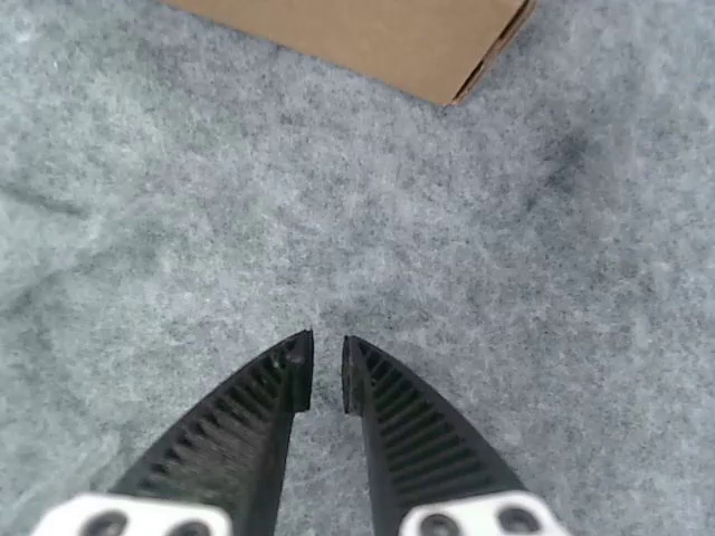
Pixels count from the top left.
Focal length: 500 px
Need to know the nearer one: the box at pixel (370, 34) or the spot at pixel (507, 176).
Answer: The box at pixel (370, 34).
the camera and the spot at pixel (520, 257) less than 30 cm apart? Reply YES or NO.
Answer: YES.
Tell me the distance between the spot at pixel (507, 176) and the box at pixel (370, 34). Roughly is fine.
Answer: 6 cm.
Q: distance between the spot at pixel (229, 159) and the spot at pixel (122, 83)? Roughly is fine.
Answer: 4 cm.
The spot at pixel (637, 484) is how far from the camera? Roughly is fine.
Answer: 15 cm.
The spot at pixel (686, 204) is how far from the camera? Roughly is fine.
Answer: 16 cm.
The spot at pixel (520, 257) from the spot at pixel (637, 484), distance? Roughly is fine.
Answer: 8 cm.
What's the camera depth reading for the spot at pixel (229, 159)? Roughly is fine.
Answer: 14 cm.
